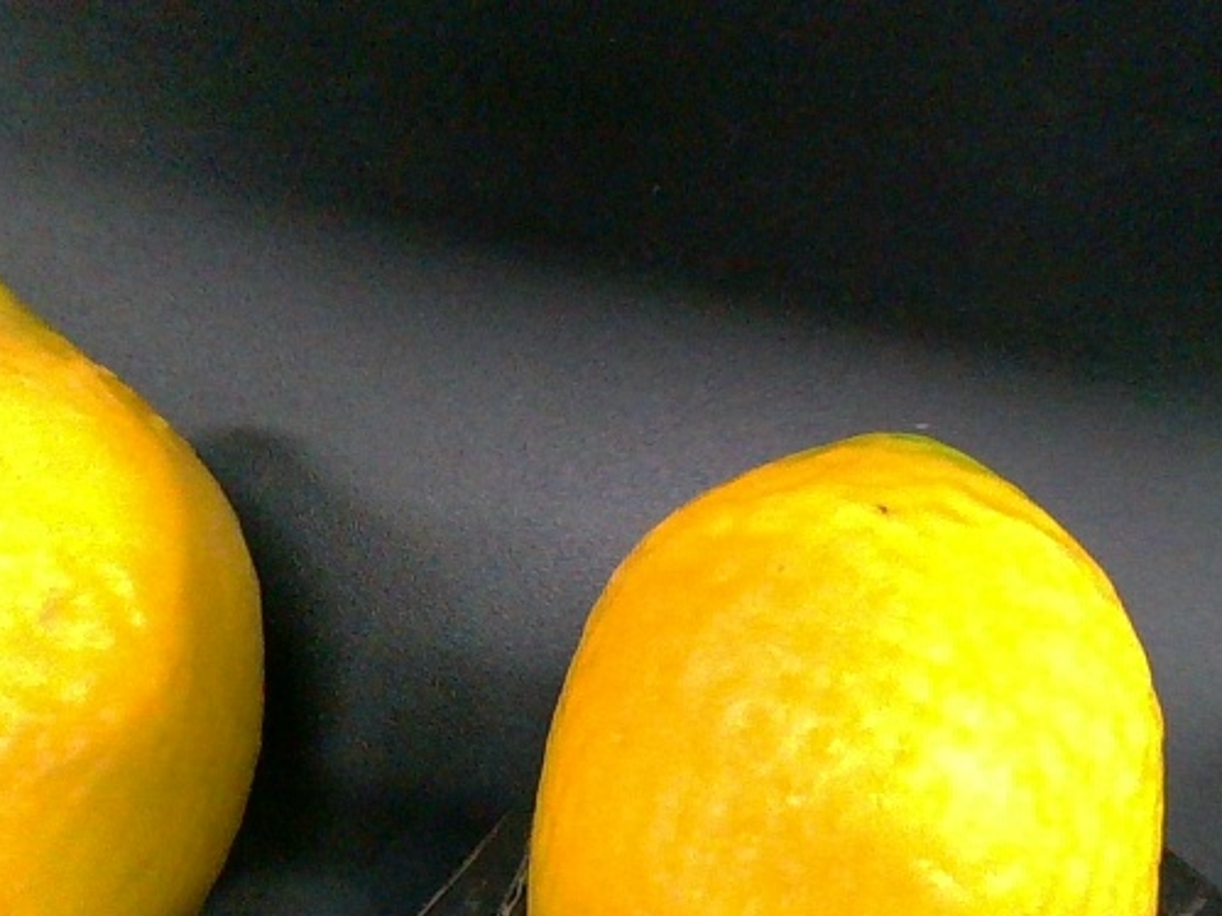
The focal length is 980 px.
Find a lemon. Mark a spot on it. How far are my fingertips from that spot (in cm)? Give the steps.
Where the fingertips would meet: at (800, 819), depth ≈ 10.0 cm
Lemon: at (850, 821), depth ≈ 6.2 cm
Forward = object depth - fingertip depth = 6.2 - 10.0 = -3.8 cm
Right of the fingertips ≈ 0.0 cm
Down from the fingertips ≈ -0.8 cm
Total distance = √(forward² + right² + down²) = √((-3.8)² + 0.0² + (-0.8)²) = 3.9 cm
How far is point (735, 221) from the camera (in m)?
0.131
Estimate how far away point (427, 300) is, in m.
0.127
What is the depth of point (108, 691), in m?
0.076
